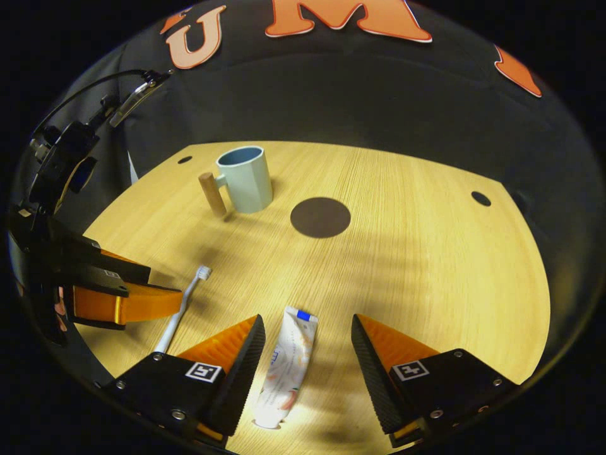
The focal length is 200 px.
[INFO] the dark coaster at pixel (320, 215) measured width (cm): 9
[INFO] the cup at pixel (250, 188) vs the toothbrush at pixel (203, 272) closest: toothbrush
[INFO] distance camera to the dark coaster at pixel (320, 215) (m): 0.31
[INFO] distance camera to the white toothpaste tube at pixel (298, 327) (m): 0.17
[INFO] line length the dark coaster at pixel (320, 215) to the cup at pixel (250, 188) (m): 0.12
